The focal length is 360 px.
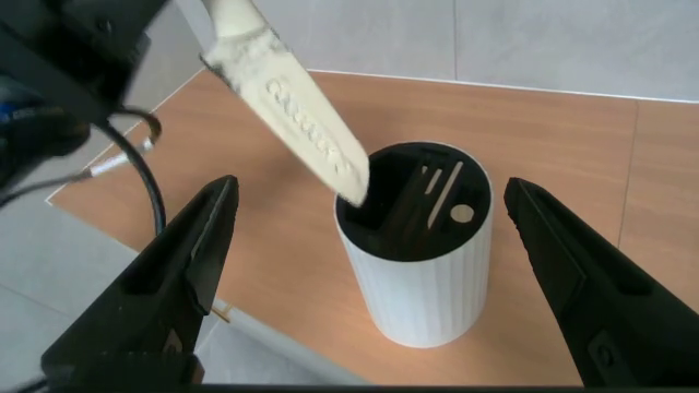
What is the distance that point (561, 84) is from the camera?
639 mm

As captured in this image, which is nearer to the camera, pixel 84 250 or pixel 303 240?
pixel 303 240

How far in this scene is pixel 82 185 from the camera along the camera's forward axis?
0.919 meters

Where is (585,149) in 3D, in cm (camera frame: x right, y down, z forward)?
(39.8, -7.8, 59.0)

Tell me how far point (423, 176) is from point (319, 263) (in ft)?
0.903

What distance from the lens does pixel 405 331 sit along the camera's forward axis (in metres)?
0.408

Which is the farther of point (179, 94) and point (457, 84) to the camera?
point (179, 94)

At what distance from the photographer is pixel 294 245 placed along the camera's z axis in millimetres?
606

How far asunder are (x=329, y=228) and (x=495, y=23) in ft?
1.511

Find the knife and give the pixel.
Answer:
[293, 112]

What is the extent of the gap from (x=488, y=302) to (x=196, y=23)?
3.413 feet

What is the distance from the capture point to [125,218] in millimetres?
772

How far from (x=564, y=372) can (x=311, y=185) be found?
0.486 m

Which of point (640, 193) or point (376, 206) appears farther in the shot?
point (640, 193)

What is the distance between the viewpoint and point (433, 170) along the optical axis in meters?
0.351

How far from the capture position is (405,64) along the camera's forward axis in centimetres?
77.6

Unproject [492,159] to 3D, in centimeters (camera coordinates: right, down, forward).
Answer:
(25.4, -6.3, 62.5)

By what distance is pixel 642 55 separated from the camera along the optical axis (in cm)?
54.7
